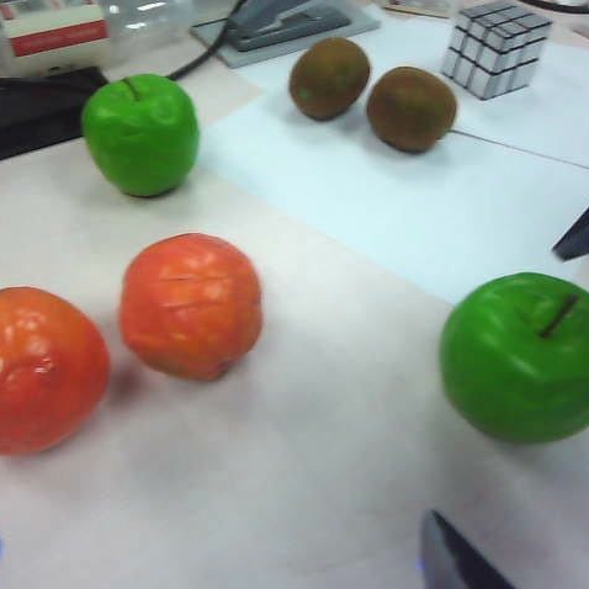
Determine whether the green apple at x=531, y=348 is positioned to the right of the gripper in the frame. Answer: yes
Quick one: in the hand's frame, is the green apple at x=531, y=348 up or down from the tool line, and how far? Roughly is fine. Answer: 6 centimetres down
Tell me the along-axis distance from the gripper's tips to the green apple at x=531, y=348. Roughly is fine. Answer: approx. 14 centimetres
